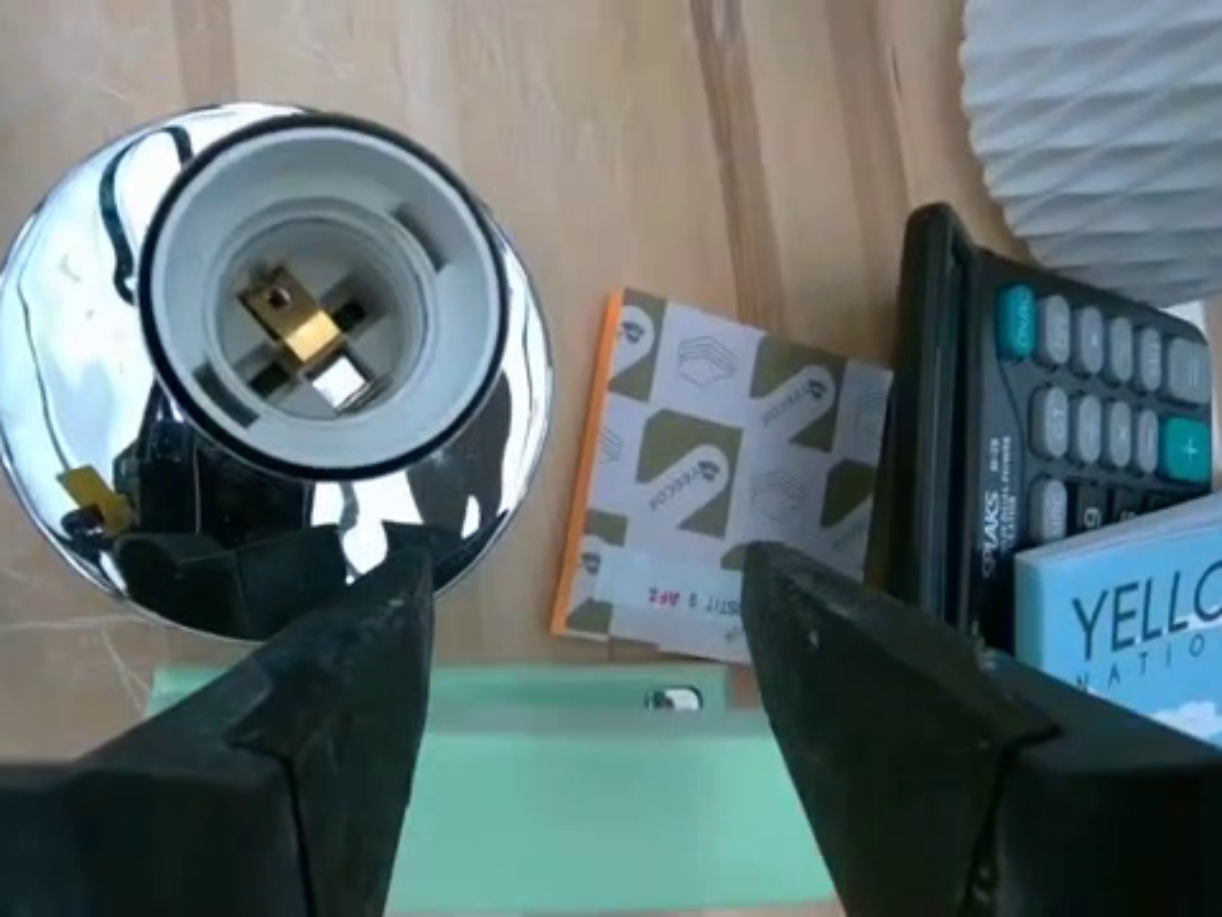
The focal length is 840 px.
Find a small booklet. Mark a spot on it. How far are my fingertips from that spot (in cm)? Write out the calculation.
Where the fingertips would meet: pixel (593, 603), depth ≈ 10.9 cm
Small booklet: pixel (734, 424), depth ≈ 18.7 cm
Ahead = object depth − fingertip depth = 18.7 − 10.9 = 7.8 cm
Right of the fingertips ≈ 3.9 cm
Down from the fingertips ≈ -2.7 cm
Distance = √(ahead² + right² + down²) = √(7.8² + 3.9² + (-2.7)²) = 9.1 cm
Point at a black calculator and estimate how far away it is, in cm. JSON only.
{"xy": [1052, 396], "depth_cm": 18.8}
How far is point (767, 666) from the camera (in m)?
0.099
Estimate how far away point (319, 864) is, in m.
0.064
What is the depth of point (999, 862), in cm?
6.0
